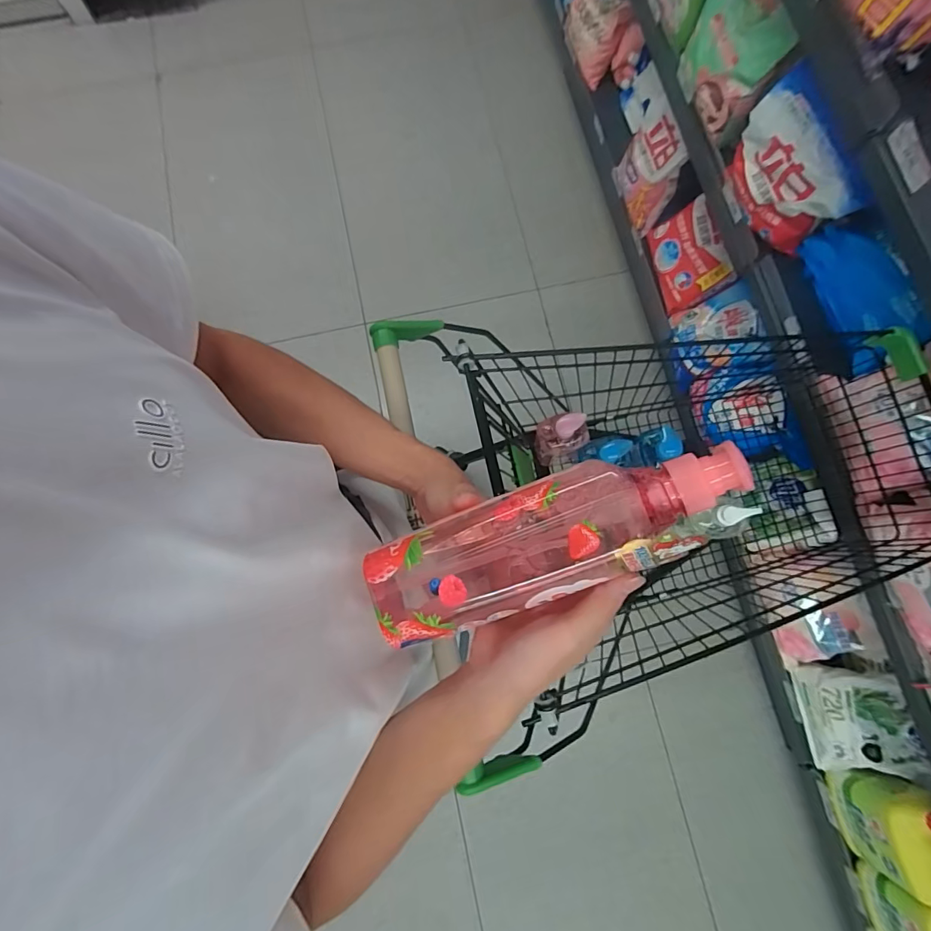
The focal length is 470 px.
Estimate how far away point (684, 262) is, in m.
1.358
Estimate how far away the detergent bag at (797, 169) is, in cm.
100.0
